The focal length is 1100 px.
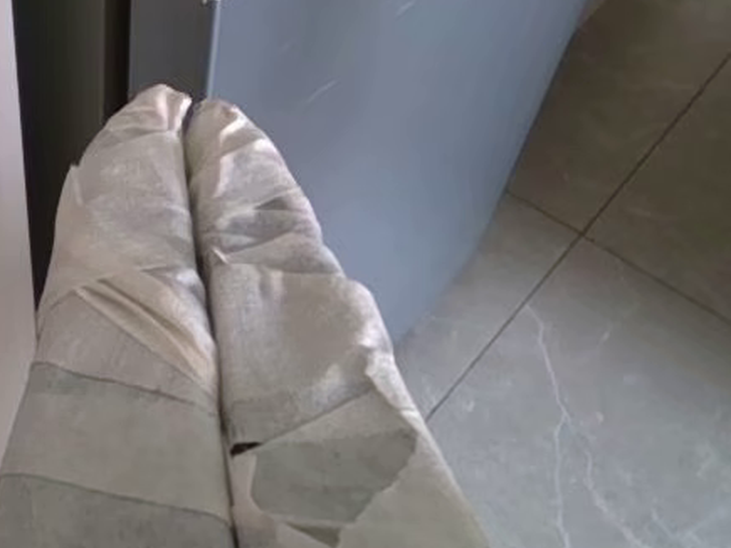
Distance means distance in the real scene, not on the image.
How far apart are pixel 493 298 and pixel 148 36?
95.0 cm

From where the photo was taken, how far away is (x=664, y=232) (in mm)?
1498

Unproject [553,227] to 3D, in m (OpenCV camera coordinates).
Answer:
(0.225, -0.062, 1.467)

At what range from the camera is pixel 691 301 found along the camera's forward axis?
144.8 centimetres

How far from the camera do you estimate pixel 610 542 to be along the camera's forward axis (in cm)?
124.5

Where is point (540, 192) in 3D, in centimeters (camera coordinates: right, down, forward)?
(21.4, -10.9, 149.5)

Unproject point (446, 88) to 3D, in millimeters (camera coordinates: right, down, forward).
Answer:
(55, -135, 815)

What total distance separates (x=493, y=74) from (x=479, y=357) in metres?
0.486

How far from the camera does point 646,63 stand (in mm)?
1668

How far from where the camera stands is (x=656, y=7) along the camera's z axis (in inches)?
68.41

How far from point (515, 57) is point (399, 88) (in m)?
0.265

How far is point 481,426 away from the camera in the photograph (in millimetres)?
1290

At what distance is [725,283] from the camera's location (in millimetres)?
1472

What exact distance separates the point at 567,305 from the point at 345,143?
0.769 meters

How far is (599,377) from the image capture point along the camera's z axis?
1.357m

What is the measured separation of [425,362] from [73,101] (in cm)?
83.1

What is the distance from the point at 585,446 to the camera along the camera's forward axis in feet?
4.275

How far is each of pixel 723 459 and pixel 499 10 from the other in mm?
701
